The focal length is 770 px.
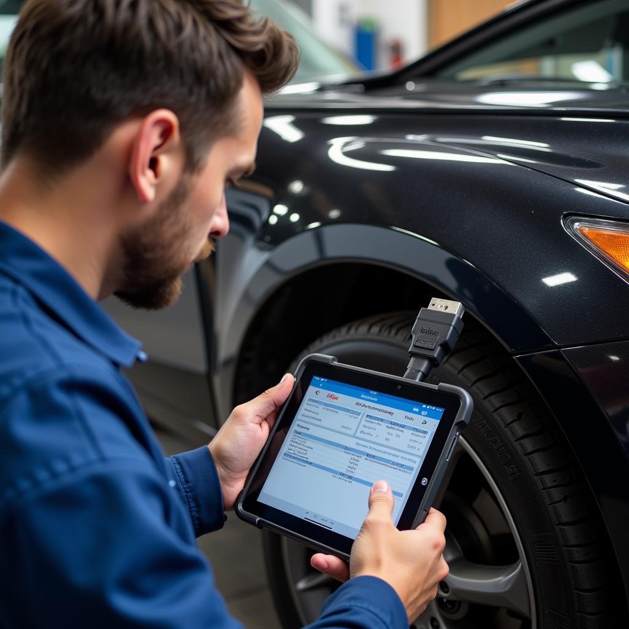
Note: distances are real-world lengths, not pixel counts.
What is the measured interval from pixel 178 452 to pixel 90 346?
1.49m

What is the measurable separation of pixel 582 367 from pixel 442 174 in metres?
0.31

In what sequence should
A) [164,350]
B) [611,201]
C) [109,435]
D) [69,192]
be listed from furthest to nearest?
[164,350], [611,201], [69,192], [109,435]

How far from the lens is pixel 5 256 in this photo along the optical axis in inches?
22.9

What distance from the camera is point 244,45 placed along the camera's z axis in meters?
0.72

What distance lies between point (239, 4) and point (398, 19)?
22.7 ft

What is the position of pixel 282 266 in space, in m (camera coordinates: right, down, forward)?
(-0.05, -0.07, 1.16)

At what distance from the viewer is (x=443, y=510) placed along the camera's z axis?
102cm

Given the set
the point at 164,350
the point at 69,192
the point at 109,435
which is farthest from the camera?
the point at 164,350

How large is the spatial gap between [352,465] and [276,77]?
0.43 meters

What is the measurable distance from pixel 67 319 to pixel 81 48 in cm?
22

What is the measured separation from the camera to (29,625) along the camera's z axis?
517mm

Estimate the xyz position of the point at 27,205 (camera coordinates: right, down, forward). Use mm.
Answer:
(-230, -87, 618)

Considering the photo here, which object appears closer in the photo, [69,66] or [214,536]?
[69,66]

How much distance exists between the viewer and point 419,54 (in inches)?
285

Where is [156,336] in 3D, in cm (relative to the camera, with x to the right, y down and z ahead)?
(-30, 4, 148)

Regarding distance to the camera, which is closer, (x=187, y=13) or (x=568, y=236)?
(x=187, y=13)

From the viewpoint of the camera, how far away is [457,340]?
96 cm

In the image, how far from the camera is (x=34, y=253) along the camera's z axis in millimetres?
588

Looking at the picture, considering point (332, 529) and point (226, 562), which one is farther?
point (226, 562)

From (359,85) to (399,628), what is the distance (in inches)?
52.8

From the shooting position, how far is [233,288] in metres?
1.27

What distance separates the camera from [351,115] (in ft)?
3.94
